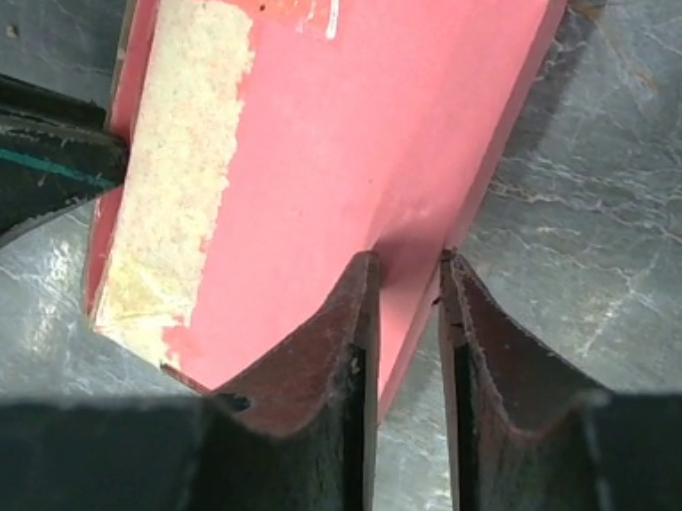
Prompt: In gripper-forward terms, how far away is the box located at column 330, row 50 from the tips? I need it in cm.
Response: approx. 2.8 cm

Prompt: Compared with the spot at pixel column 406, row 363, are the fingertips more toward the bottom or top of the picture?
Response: top

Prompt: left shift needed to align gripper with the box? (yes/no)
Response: yes

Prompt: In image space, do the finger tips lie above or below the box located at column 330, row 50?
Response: below

